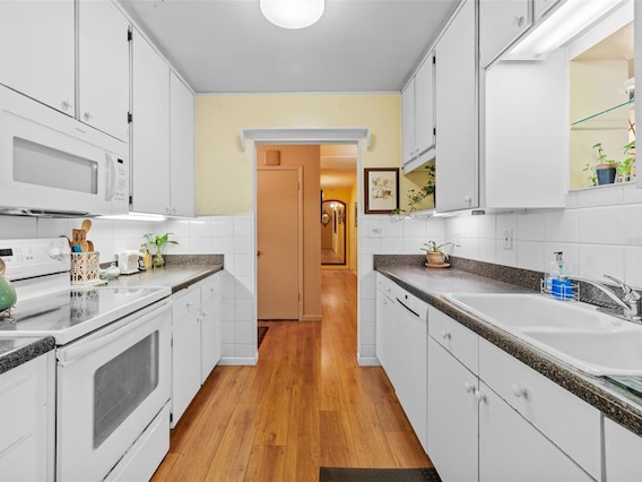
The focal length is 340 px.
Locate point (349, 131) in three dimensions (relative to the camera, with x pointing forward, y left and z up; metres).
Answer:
(3.04, -0.25, 0.97)

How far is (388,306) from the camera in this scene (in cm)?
257

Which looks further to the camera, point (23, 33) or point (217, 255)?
point (217, 255)

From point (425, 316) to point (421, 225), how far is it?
4.69 ft

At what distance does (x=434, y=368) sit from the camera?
161 cm

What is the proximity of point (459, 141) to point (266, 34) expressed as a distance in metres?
1.37

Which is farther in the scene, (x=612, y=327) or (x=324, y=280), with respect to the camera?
(x=324, y=280)

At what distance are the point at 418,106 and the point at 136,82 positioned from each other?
1.93 meters

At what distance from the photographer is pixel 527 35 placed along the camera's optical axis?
1348 millimetres

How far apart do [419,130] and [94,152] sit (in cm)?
210

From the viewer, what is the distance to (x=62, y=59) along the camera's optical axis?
1.37 metres

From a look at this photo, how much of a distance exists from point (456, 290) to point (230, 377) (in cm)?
195

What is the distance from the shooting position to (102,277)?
204 cm

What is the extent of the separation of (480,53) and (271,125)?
1.82 metres

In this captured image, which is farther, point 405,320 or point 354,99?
point 354,99

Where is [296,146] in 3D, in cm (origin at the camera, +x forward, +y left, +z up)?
(451, 33, 126)

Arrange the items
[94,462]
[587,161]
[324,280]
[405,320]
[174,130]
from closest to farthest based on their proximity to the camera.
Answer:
[94,462], [587,161], [405,320], [174,130], [324,280]

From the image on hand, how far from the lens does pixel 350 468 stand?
5.60ft

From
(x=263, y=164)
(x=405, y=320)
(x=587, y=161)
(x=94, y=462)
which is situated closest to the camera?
(x=94, y=462)

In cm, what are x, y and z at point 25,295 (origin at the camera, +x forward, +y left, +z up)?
(142, 129, -24)

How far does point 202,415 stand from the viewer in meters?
2.16

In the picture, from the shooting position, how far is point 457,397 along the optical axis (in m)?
1.35

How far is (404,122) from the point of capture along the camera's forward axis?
2.95 meters
